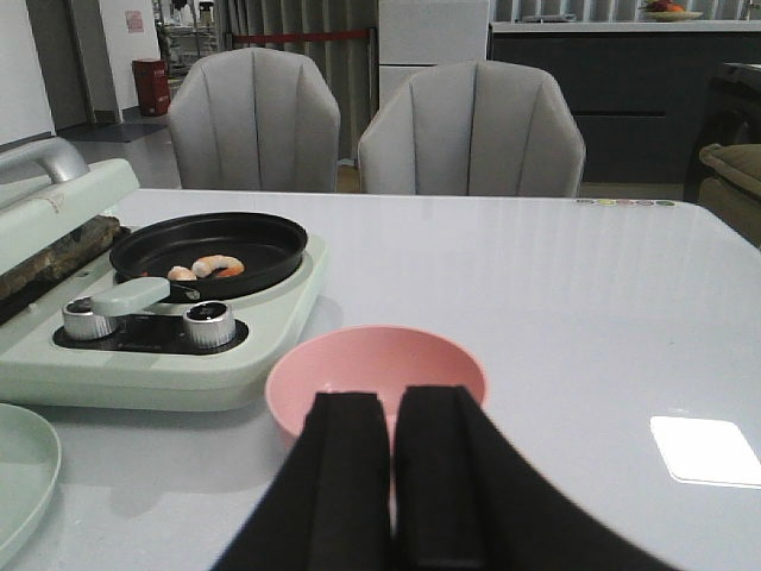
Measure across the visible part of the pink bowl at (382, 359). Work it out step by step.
Actual size ≈ 13.2 cm
Edge pixels: (265, 387), (486, 377)
Size in the image = √((486 - 265)² + (387 - 377)²) = 221 px
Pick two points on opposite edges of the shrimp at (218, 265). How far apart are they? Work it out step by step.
Actual size ≈ 4.1 cm
Edge pixels: (193, 267), (242, 264)
Size in the image = √((242 - 193)² + (267 - 264)²) = 49 px
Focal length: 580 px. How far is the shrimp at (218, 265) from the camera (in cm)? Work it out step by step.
Distance from the camera = focal length · actual size / size in the image = 580 · 4.1 / 49 = 48.5 cm
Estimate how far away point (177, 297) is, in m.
0.445
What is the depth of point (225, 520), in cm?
33.0
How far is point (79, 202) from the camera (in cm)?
47.9
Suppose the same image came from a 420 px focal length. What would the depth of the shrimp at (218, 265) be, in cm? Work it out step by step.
Distance from the camera = focal length · actual size / size in the image = 420 · 4.1 / 49 = 35.1 cm
